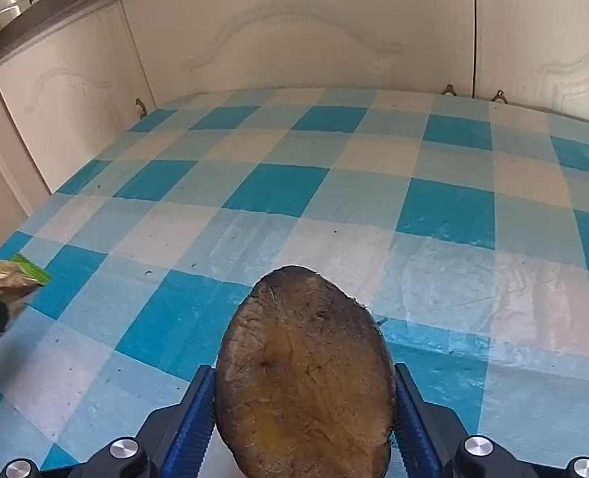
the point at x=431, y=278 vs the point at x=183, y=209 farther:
The point at x=183, y=209.
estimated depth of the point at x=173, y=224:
9.5 inches.
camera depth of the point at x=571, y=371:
4.8 inches.
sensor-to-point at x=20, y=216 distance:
26.8 inches.
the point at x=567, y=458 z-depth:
3.8 inches.
